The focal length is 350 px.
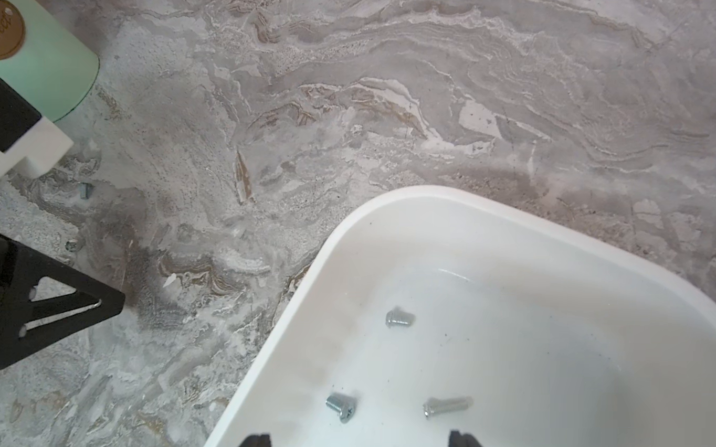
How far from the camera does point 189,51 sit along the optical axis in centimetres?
40.5

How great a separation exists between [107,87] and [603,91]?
19.64 inches

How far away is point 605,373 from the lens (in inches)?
6.53

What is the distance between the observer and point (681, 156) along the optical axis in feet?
0.66

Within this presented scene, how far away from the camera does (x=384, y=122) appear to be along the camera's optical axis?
0.28m

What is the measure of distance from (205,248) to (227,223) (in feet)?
0.08

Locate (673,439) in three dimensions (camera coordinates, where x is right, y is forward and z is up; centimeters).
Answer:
(13.4, 14.2, -8.6)

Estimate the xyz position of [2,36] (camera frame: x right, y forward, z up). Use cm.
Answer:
(-35.8, 37.1, 17.4)

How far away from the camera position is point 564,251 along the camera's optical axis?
14.1 centimetres

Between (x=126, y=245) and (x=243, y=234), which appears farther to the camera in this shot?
(x=126, y=245)

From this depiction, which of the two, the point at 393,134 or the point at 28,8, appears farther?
the point at 28,8

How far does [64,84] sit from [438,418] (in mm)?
510

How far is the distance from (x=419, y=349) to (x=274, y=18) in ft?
1.12

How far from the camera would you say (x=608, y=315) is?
154mm

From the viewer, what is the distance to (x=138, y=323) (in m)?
0.27

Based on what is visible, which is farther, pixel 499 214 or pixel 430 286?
pixel 430 286

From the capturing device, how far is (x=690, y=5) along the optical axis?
0.774 ft

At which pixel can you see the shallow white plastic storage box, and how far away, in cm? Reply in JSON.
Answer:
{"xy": [423, 193], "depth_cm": 16.5}
